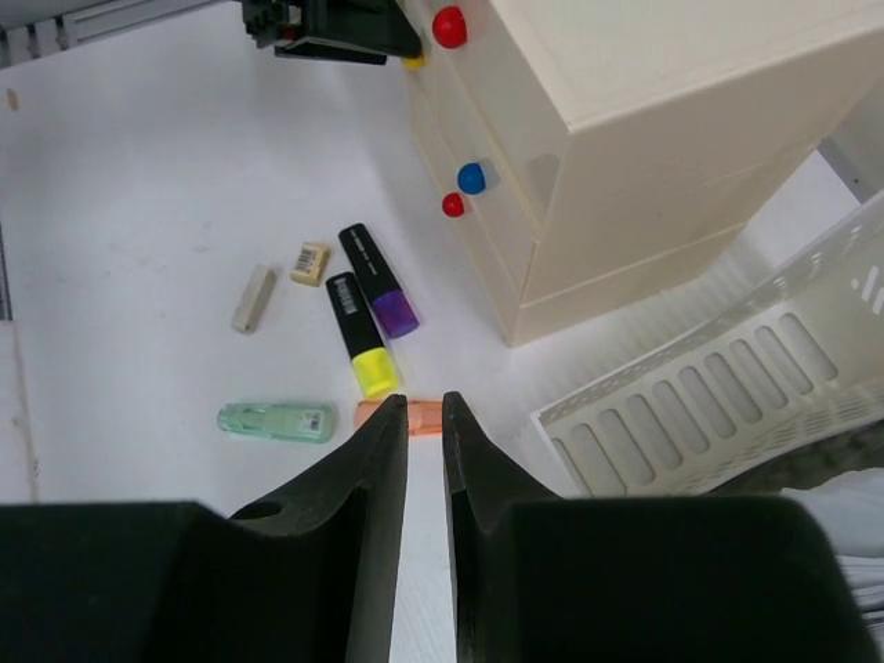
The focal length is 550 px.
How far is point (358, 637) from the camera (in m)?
0.072
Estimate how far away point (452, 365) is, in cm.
41.9
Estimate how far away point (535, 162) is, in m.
0.240
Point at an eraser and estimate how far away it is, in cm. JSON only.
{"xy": [263, 282], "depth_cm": 43.1}
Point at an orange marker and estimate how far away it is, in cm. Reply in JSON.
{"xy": [424, 413], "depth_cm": 39.4}
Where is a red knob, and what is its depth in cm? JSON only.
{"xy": [449, 24], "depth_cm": 26.5}
